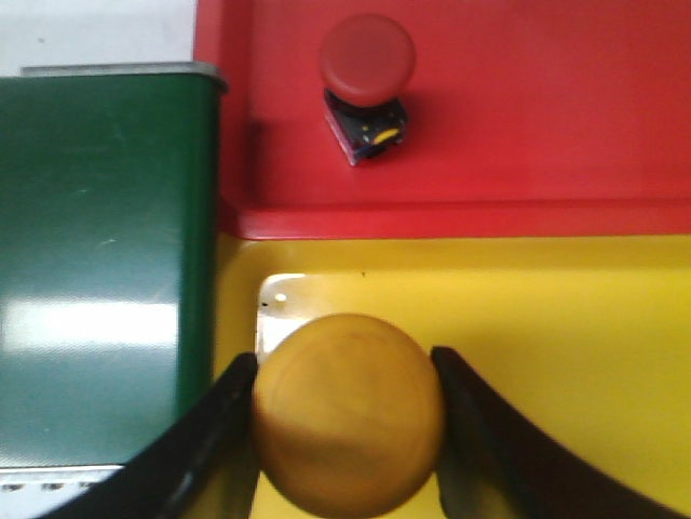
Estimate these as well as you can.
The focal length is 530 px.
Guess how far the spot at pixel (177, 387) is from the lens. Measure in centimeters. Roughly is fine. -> I'd say 19 cm.
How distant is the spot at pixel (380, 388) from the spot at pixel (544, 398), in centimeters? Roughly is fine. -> Straight line: 19 cm.
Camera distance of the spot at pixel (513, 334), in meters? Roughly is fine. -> It's 0.26 m away.
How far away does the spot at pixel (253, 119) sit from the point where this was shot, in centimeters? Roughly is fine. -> I'd estimate 28 cm.
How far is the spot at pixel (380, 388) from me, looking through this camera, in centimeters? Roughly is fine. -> It's about 10 cm away.
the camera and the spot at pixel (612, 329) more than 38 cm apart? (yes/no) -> no
